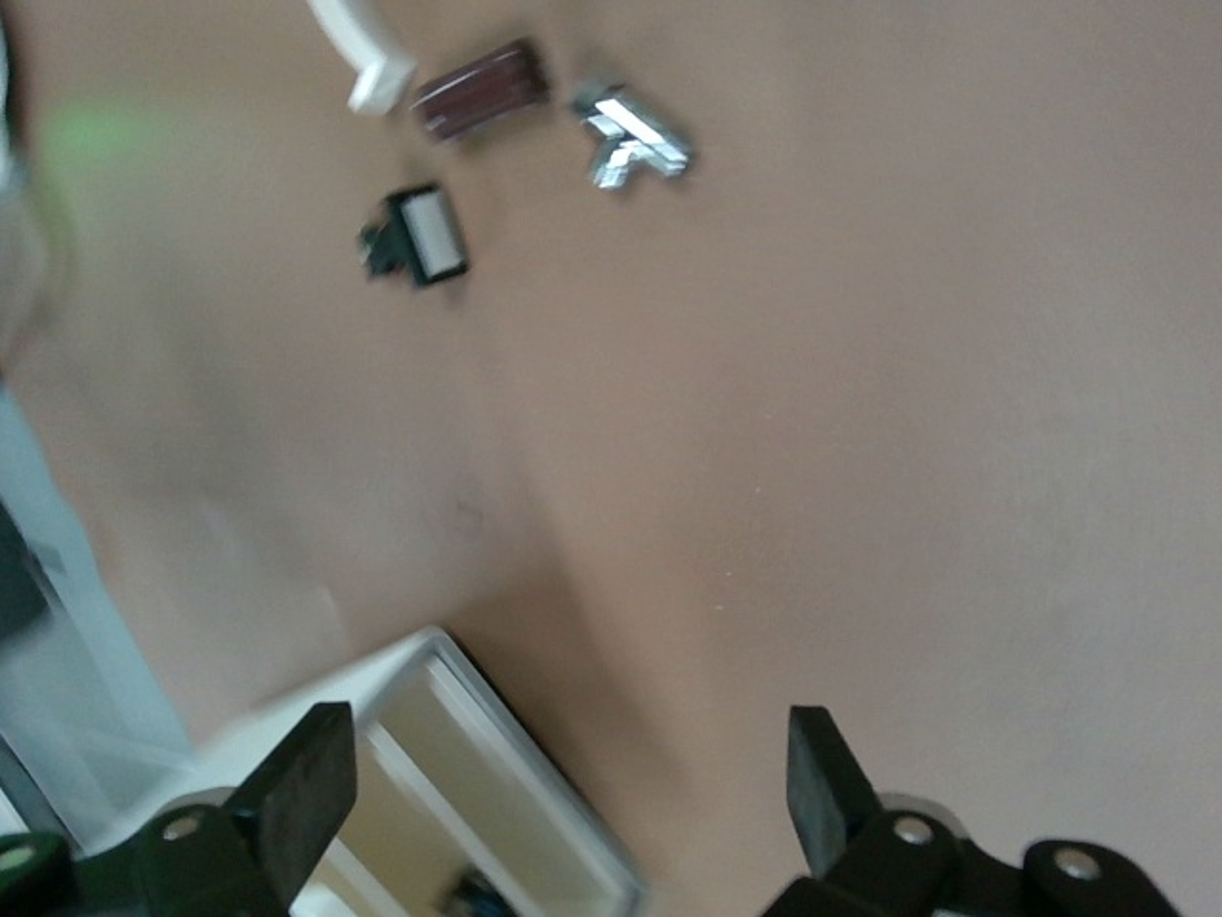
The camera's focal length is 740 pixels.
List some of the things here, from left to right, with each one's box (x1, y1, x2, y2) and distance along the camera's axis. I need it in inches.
1. white plastic part: [307, 0, 416, 115]; 14.2 in
2. black object: [359, 183, 468, 287]; 15.1 in
3. dark brown block: [412, 38, 550, 139]; 13.1 in
4. shiny metal connector: [573, 82, 693, 189]; 12.8 in

